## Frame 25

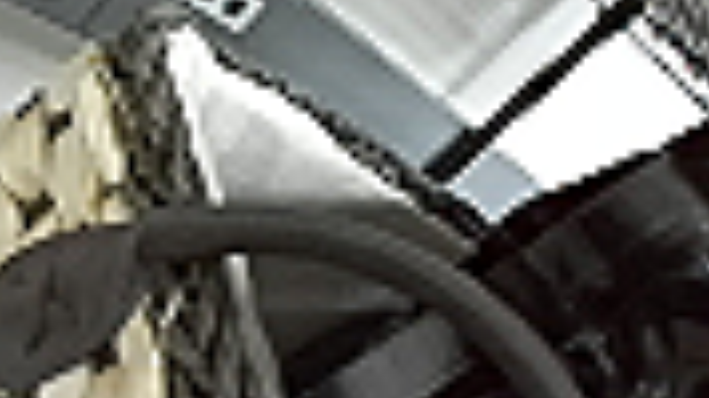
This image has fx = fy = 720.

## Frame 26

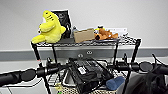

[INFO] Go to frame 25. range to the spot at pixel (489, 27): 77.8cm.
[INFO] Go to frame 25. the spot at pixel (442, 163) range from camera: 82.9cm.
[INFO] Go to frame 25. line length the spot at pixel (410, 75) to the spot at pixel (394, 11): 7.3cm.
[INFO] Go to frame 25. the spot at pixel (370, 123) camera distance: 74.7cm.
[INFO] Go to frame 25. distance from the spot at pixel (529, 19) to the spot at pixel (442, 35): 11.9cm.
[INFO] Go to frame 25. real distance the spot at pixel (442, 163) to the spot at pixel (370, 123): 12.5cm.
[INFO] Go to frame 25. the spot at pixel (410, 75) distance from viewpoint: 74.4cm.
